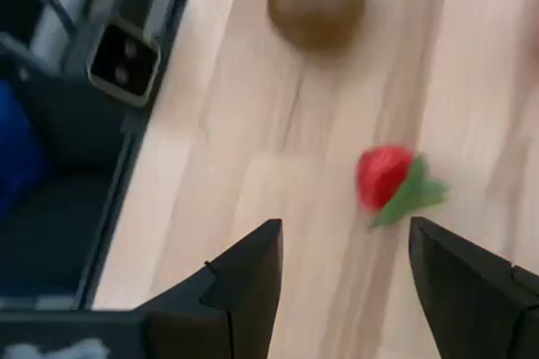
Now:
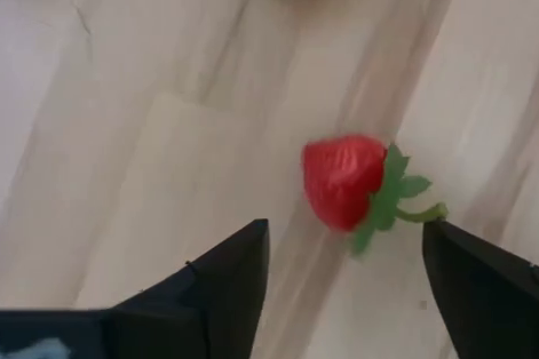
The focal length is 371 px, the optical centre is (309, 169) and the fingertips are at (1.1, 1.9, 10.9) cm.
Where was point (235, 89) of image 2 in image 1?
[300, 141]
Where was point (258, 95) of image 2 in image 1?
[316, 141]
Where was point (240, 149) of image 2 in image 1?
[309, 183]
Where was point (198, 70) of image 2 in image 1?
[275, 133]
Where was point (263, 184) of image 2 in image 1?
[328, 206]
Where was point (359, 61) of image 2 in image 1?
[382, 100]
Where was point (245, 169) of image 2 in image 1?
[314, 198]
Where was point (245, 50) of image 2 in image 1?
[303, 116]
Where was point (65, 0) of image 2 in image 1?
[191, 115]
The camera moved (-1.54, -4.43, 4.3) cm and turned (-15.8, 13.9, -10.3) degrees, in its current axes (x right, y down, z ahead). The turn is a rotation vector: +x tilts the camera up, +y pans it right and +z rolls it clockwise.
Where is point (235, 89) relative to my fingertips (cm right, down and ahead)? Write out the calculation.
Match in image 1: (300, 141)
Lens distortion: small
Without the rotation = (300, 141) rotated by (15.8, -13.9, 10.3) degrees = (220, 20)
Shift in y = 20 - 89 = -69 px
Pixels from centre = 20 - 169 = -149 px
Depth = (focal length · move down - pixels from centre · move ahead) / shift = (371 · (-4.43) - (-149) · 4.3) / (-69) = (-1643.53 - (-640.7)) / (-69) = -1002.83 / (-69) = 14.5 cm
Right of the camera = (x - centre x) · depth / focal length = (235 - 309) · 14.5 / 371 = -2.9 cm
Down from the camera = (y - centre y) · depth / focal length = (89 - 169) · 14.5 / 371 = -3.1 cm
Offset = (right, down, depth) - fingertips = (-2.9, -3.1, 14.5) - (1.1, 1.9, 10.9) = (-4.0, -5.0, 3.6) cm
Between the fingers? no
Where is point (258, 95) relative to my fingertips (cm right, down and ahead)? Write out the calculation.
Match in image 1: (316, 141)
Lens distortion: small
Without the rotation = (316, 141) rotated by (15.8, -13.9, 10.3) degrees = (237, 24)
Shift in y = 24 - 95 = -71 px
Pixels from centre = 24 - 169 = -145 px
Depth = (focal length · move down - pixels from centre · move ahead) / shift = (371 · (-4.43) - (-145) · 4.3) / (-71) = (-1643.53 - (-623.5)) / (-71) = -1020.03 / (-71) = 14.4 cm
Right of the camera = (x - centre x) · depth / focal length = (258 - 309) · 14.4 / 371 = -2.0 cm
Down from the camera = (y - centre y) · depth / focal length = (95 - 169) · 14.4 / 371 = -2.9 cm
Offset = (right, down, depth) - fingertips = (-2.0, -2.9, 14.4) - (1.1, 1.9, 10.9) = (-3.1, -4.8, 3.5) cm
Between the fingers? no
